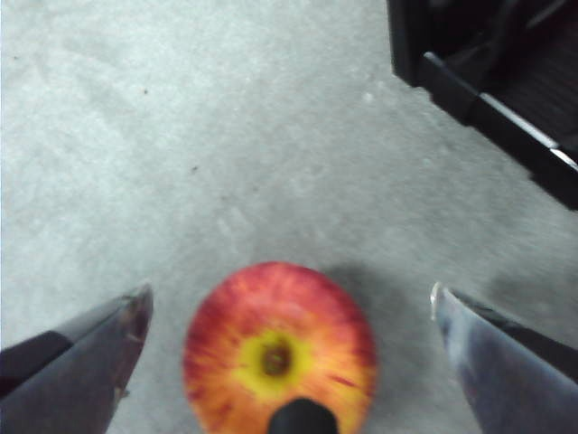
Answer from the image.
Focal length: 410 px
If you stretched a string from the spot at [476, 325] straight to the spot at [334, 19], how long would it be (centimetres)? about 19.6 cm
If you stretched a string from the spot at [183, 76] straight to the spot at [135, 315], how long would it be (centimetres)? about 18.5 cm
If you stretched a string from the spot at [434, 337] straight to the spot at [120, 128], how long would it be (centimetres)? about 21.8 cm
Estimate the camera's range to the spot at [120, 128]. (in centimetres) about 25.9 cm
